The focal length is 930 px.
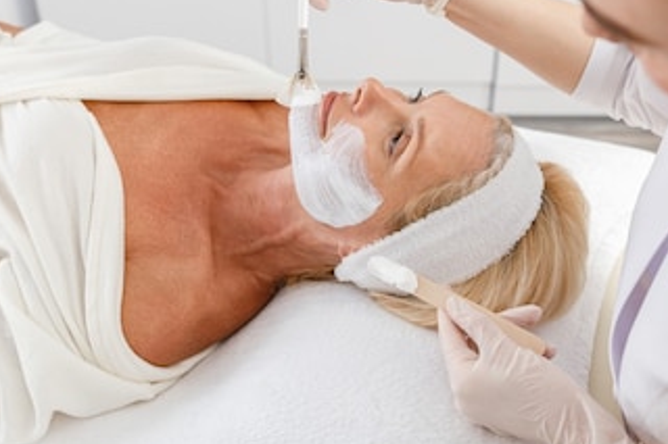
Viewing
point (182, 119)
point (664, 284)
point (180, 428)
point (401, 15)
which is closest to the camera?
point (664, 284)

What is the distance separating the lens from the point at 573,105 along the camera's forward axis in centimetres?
253

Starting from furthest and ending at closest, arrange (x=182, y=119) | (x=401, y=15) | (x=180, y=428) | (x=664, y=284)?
(x=401, y=15)
(x=182, y=119)
(x=180, y=428)
(x=664, y=284)

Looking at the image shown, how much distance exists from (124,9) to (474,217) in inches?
57.9

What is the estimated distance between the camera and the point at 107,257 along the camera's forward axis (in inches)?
49.8

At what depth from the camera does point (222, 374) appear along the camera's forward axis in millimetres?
1303

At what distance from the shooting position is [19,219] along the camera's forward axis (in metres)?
1.29

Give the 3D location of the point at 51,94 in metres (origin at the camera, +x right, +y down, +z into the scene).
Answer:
(-0.42, -0.19, 1.39)

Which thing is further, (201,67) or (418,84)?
(418,84)

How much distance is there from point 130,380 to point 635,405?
2.16 ft

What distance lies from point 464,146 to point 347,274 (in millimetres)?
247

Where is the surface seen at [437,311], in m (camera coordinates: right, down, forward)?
(0.14, 0.12, 1.24)

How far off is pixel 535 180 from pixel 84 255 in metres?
0.64

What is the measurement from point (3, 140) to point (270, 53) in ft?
3.95

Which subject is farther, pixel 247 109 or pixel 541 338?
pixel 247 109

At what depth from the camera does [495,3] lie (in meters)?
1.32

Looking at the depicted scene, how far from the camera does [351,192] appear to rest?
132 centimetres

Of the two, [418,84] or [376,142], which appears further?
[418,84]

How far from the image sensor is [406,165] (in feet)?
4.34

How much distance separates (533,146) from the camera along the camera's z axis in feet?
5.20

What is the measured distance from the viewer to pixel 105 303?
1.23 metres

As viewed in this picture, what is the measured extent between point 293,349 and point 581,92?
53 centimetres

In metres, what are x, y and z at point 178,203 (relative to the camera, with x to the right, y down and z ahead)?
(-0.23, -0.03, 1.39)
